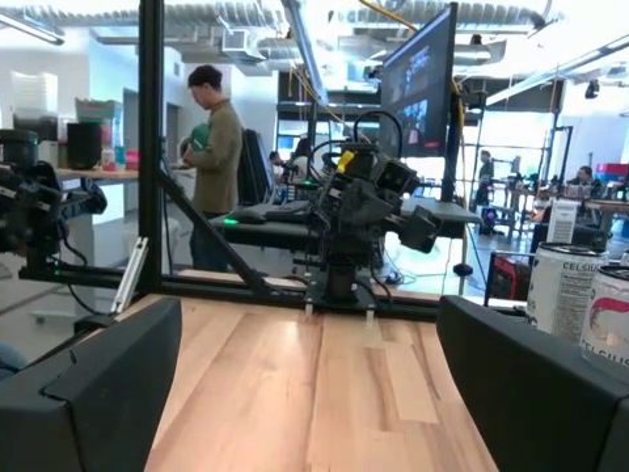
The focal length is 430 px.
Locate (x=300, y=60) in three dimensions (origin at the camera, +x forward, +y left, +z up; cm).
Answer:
(524.5, 17.8, 214.3)

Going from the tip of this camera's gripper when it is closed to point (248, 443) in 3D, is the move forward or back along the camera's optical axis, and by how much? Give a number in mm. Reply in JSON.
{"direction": "forward", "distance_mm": 288}

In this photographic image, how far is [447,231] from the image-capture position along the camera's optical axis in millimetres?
1190

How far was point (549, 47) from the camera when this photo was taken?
202.27 inches

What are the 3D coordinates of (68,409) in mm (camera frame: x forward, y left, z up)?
(56, 34, -24)

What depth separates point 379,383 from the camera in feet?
1.764

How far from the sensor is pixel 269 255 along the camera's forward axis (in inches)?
50.93

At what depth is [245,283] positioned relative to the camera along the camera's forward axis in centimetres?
82.2

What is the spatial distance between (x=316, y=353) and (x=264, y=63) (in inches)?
203.45

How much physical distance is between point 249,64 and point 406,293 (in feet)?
15.929

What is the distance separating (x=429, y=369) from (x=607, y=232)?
462.6 centimetres

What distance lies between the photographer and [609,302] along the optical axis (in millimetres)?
316

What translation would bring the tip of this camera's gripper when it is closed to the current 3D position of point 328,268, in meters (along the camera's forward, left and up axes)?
(0.668, -0.023, -0.039)

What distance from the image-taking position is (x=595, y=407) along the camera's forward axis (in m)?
0.065

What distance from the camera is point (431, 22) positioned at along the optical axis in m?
1.194

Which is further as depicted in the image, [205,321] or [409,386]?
[205,321]

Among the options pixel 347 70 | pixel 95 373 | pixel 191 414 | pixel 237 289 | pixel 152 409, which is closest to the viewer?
pixel 95 373

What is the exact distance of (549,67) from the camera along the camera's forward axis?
17.124 feet

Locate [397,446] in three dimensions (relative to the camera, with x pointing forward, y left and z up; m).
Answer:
(0.420, -0.080, -0.204)

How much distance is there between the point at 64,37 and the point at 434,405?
18.731ft

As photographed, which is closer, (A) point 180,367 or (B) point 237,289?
(A) point 180,367

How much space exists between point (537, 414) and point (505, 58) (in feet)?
19.607

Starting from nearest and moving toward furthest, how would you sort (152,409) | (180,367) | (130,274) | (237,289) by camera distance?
(152,409)
(180,367)
(130,274)
(237,289)

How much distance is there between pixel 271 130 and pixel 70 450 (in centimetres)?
529.3

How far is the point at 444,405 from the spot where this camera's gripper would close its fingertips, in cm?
45.5

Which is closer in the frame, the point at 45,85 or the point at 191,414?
the point at 191,414

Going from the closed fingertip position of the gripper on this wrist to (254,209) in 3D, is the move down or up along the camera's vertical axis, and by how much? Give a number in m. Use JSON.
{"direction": "up", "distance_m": 0.115}
